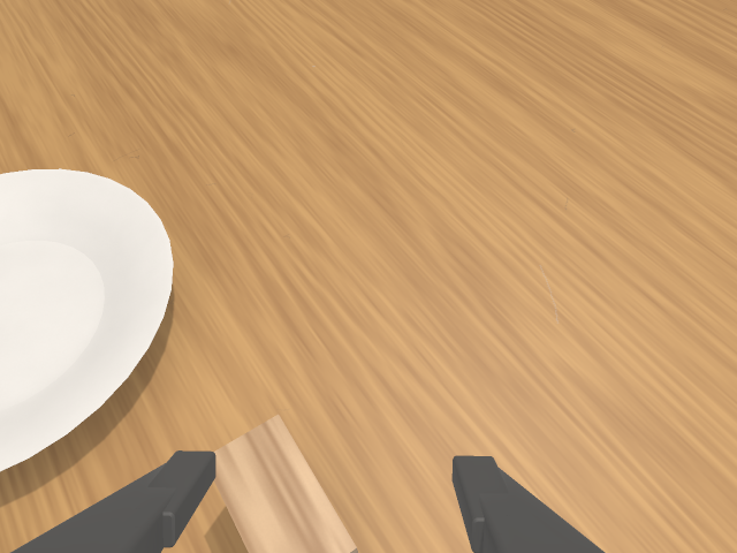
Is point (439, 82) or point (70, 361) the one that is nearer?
point (70, 361)

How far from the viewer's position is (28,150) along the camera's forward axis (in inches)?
17.02

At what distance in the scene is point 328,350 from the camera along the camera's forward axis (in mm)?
323

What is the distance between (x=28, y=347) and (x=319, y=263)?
16.1cm

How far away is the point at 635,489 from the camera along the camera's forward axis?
0.273 m

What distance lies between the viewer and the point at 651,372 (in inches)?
12.03

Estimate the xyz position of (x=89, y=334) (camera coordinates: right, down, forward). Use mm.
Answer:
(-149, 31, 332)

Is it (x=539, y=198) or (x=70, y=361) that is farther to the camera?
(x=539, y=198)

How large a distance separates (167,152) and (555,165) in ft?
0.845

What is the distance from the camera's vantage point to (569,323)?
0.325 metres

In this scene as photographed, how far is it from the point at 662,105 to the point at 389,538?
1.109 feet

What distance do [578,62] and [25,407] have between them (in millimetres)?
421

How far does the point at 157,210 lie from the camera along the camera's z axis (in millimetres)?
391

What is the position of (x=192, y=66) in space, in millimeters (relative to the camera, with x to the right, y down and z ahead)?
(-136, -163, 482)

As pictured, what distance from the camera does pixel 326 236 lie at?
0.370 metres

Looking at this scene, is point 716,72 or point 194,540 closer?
point 194,540

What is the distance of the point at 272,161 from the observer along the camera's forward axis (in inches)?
16.21
